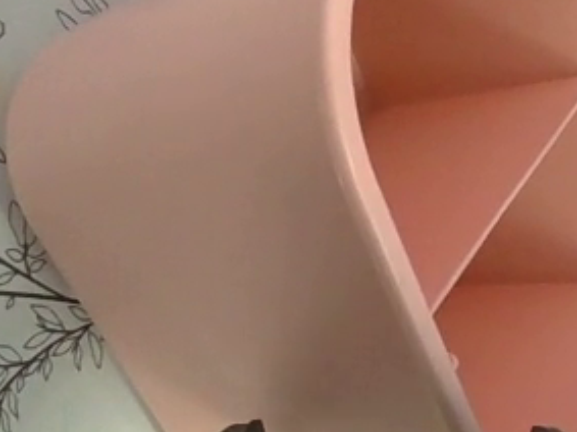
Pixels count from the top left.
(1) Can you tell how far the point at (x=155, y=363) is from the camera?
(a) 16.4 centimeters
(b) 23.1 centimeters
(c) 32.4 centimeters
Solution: a
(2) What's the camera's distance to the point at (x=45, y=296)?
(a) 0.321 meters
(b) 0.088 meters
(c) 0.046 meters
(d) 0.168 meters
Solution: d
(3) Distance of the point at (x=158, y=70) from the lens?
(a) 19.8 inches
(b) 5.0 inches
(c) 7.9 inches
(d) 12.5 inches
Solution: b
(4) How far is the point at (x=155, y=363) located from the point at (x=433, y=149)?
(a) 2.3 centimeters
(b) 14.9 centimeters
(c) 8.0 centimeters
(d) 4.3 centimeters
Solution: c
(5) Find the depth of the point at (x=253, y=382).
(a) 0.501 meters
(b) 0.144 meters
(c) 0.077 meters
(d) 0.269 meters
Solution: b
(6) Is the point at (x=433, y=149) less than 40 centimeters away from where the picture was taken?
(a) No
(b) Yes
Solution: b
